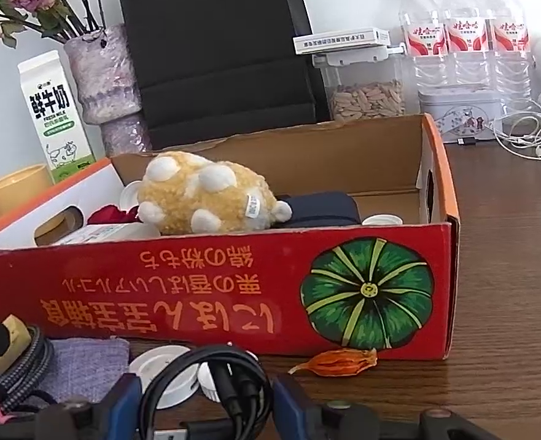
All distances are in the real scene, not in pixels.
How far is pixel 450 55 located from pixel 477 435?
1.982ft

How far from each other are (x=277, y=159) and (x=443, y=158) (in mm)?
199

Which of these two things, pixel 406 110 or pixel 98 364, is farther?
pixel 406 110

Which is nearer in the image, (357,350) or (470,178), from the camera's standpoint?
(357,350)

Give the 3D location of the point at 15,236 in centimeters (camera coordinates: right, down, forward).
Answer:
(-20.7, 1.0, 33.3)

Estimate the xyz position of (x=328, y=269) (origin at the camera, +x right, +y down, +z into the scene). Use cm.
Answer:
(2.5, 2.1, 19.3)

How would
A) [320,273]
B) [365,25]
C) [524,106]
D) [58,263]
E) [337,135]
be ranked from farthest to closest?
[365,25]
[524,106]
[337,135]
[58,263]
[320,273]

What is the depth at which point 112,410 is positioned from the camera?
95 millimetres

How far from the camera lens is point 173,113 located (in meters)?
0.652

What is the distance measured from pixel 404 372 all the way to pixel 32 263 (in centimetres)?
21.4

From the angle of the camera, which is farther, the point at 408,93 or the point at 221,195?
the point at 408,93

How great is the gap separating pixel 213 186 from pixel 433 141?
0.474ft

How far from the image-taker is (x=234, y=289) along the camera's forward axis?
0.211 m

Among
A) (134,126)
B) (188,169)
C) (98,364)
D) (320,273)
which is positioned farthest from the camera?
(134,126)

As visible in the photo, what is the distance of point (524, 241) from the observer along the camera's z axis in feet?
0.943

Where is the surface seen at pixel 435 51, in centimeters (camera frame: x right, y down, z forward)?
(23.1, -23.5, 57.2)

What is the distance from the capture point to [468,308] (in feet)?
0.767

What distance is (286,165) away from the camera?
0.420 m

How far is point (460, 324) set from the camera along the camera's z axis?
0.223 metres

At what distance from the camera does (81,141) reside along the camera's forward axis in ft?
2.195

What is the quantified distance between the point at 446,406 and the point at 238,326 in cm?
10.7

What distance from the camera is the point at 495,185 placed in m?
0.389

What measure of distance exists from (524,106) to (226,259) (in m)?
0.564
